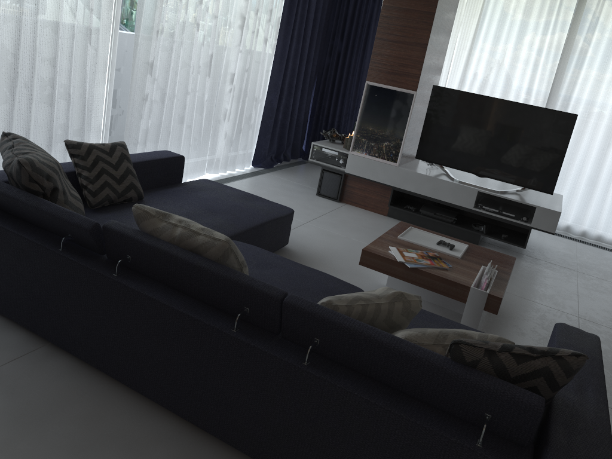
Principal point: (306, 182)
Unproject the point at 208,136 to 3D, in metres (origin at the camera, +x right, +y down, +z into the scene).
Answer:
(-0.93, -0.44, 5.01)

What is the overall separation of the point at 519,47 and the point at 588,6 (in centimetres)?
74

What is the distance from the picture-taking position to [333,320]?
1.67m

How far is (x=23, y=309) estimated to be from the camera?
2.25 metres

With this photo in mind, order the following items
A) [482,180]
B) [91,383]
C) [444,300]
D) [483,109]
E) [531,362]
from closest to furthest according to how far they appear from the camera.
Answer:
[531,362] < [91,383] < [444,300] < [483,109] < [482,180]

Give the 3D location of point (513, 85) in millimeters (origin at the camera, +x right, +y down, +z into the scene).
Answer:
(2288, -1065, 5816)

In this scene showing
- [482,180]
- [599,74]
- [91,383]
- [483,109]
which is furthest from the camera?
[599,74]

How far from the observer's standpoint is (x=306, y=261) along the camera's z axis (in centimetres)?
363

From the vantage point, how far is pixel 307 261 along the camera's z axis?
143 inches

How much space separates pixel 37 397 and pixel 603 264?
15.6ft

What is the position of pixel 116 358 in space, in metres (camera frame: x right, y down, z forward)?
(-0.73, 0.68, 2.03)

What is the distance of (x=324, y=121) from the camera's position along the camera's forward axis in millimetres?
6706

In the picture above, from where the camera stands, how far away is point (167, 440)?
1849 mm

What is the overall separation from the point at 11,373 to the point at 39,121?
6.26 feet

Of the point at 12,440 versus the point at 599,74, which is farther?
the point at 599,74

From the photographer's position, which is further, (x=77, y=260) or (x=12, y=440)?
(x=77, y=260)

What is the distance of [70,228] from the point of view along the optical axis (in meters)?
2.09

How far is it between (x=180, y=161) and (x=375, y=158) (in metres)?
1.96

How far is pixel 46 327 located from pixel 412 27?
3.78 m

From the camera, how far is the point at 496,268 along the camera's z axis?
3.20 meters

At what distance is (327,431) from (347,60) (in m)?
5.34

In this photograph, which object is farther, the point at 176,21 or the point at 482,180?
the point at 482,180

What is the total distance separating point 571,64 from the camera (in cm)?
552
